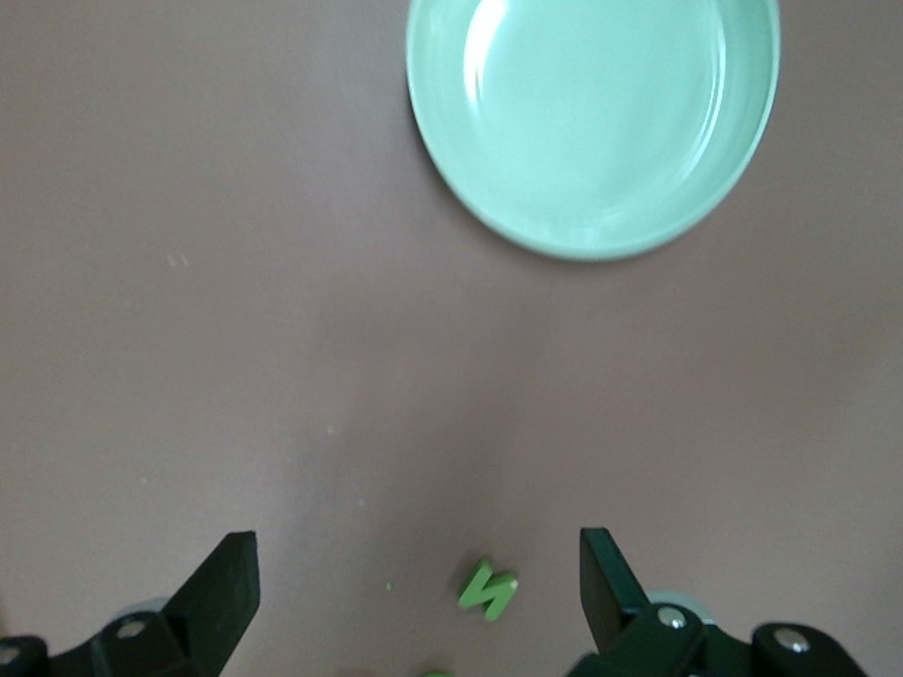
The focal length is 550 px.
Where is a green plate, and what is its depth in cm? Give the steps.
Pixel: (590, 126)
Endpoints: (421, 129), (762, 129)
Apparent span = 762 - 421 = 341 px
True span ≈ 18.7 cm
Depth = focal length * true span / apparent span = 550 * 18.7 / 341 = 30.2 cm
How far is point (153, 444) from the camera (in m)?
0.324
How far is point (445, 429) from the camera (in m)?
0.338
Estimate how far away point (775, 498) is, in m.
0.368
